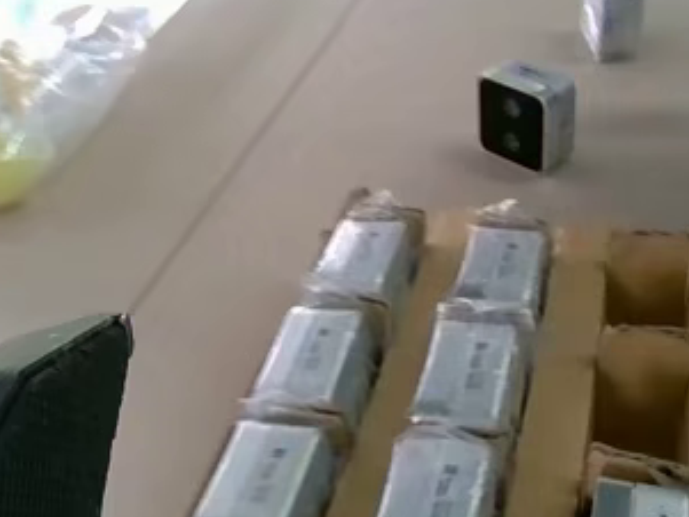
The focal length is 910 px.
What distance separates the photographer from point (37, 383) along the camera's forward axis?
0.076 meters

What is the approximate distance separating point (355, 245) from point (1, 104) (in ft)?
0.661

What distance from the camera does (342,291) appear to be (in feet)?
0.906

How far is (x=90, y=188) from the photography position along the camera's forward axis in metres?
0.427

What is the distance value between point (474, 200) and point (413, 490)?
7.57 inches

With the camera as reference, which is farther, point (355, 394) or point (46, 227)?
point (46, 227)

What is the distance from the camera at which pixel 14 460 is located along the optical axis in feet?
0.231

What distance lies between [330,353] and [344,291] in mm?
26

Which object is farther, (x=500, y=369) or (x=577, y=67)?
(x=577, y=67)

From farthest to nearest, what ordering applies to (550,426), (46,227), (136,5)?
(136,5) > (46,227) > (550,426)

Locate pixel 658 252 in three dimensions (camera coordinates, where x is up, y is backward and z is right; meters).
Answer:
(0.002, -0.287, 0.100)

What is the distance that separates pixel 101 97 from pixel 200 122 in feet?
0.165

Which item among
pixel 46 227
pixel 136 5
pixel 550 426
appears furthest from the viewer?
pixel 136 5

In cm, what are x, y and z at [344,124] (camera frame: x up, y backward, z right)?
(6.6, -44.7, 0.0)

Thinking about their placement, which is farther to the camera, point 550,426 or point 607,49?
point 607,49

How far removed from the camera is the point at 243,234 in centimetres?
38.3

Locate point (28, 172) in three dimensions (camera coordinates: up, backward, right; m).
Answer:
(0.039, -0.411, -0.143)

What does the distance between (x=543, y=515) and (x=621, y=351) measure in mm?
61

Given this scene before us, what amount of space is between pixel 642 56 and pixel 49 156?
0.305 m

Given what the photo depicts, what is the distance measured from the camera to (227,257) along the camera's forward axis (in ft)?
1.215

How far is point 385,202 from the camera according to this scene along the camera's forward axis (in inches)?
12.17

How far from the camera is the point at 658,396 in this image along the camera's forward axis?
25.5 cm

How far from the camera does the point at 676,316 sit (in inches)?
11.35
